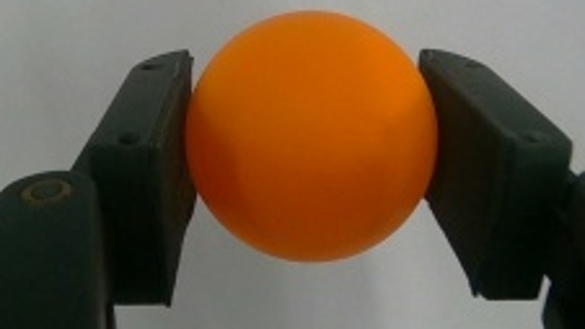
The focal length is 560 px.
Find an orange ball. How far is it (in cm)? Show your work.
Pixel: (309, 115)
Opposite edges: (187, 136), (436, 136)
Size in the image = 436 - 187 = 249 px
Actual size ≈ 3.9 cm
Distance = focal length * actual size / size in the image = 560 * 3.9 / 249 = 8.8 cm
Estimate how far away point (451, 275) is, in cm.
16.7
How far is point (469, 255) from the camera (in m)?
0.084
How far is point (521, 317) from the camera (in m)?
0.167
